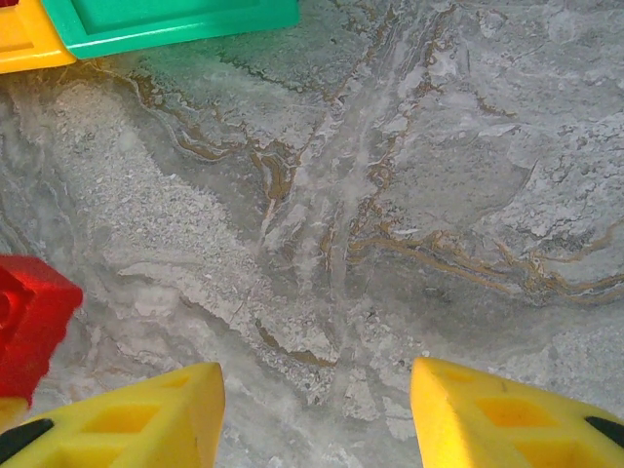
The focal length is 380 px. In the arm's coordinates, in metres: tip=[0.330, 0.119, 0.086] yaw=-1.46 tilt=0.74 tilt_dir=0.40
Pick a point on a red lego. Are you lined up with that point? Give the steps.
Red lego: at (29, 323)
Where the gripper would land if lowered vertically: (359, 360)
Gap right in the image ~ -0.110 m
Gap up in the image ~ 0.016 m
Image right, in the arm's axes = (cos(yaw), sin(yaw)) = (cos(-1.46), sin(-1.46)) = (0.111, -0.994)
Image up, in the arm's axes = (-sin(yaw), cos(yaw)) = (0.994, 0.111)
Move = gap right * image right + gap up * image up = -0.110 * (0.111, -0.994) + 0.016 * (0.994, 0.111) = (0.004, 0.111) m
Target = tip + move = (0.330, 0.119) + (0.004, 0.111) = (0.334, 0.230) m
Length of the move = sqrt(0.004**2 + 0.111**2) = 0.111 m
Lined up (within 0.02 m)? 0.111 >= 0.02, so no
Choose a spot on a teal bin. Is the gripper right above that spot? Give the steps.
Teal bin: at (175, 19)
Where the gripper would land if lowered vertically: (359, 360)
Gap right in the image ~ -0.071 m
Gap up in the image ~ 0.152 m
Image right, in the arm's axes = (cos(yaw), sin(yaw)) = (cos(-1.46), sin(-1.46)) = (0.111, -0.994)
Image up, in the arm's axes = (-sin(yaw), cos(yaw)) = (0.994, 0.111)
Move = gap right * image right + gap up * image up = -0.071 * (0.111, -0.994) + 0.152 * (0.994, 0.111) = (0.143, 0.087) m
Target = tip + move = (0.330, 0.119) + (0.143, 0.087) = (0.473, 0.206) m
Length of the move = sqrt(0.143**2 + 0.087**2) = 0.167 m
Lined up (within 0.02 m)? 0.167 >= 0.02, so no
